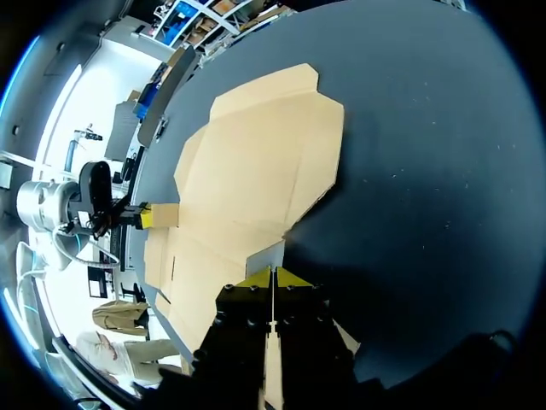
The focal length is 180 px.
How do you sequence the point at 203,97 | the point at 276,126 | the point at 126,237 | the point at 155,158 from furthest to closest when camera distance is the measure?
the point at 126,237, the point at 155,158, the point at 203,97, the point at 276,126

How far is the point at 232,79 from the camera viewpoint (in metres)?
0.258

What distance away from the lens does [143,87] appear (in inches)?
79.04

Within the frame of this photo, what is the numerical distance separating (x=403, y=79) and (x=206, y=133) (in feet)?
0.889

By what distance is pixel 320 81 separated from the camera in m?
0.144

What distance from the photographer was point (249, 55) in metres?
0.251

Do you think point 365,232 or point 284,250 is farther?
point 284,250

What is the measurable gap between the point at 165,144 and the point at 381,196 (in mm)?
505

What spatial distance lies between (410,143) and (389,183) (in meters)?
0.034

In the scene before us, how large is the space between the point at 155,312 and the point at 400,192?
0.478 meters

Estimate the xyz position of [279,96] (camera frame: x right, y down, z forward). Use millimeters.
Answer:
(5, -119, 173)

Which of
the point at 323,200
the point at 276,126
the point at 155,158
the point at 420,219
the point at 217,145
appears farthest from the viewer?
the point at 155,158

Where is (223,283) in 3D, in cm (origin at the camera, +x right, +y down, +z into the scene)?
(-5.4, 8.1, 16.9)

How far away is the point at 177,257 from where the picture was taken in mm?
239

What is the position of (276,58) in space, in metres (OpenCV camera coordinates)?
(0.003, -0.212, 0.196)

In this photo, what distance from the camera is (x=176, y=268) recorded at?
9.41 inches

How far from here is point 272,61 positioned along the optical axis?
0.201 metres

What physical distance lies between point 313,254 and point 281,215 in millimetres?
39

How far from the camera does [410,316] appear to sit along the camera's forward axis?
0.071m

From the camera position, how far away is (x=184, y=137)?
0.319 m

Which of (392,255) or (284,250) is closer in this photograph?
(392,255)

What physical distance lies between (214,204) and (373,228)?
0.164m

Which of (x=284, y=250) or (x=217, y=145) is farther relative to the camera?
(x=217, y=145)
